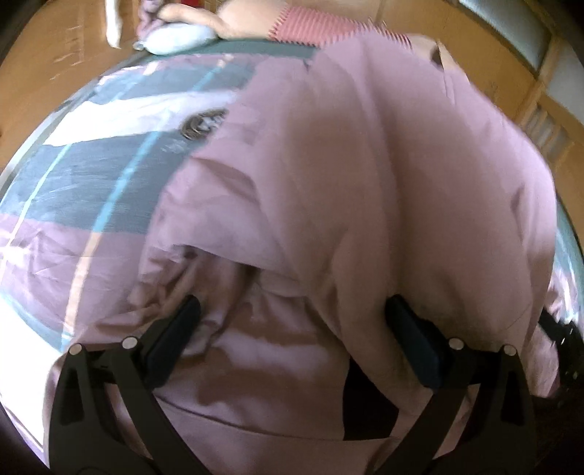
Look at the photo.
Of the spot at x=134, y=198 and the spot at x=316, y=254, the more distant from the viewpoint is the spot at x=134, y=198.
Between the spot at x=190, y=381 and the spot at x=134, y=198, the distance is 14.9 centimeters.
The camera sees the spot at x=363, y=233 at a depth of 9.4 centimeters.
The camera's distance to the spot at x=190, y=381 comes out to 7.9 centimeters.
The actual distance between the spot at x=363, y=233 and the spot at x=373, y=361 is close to 6.2 centimeters.
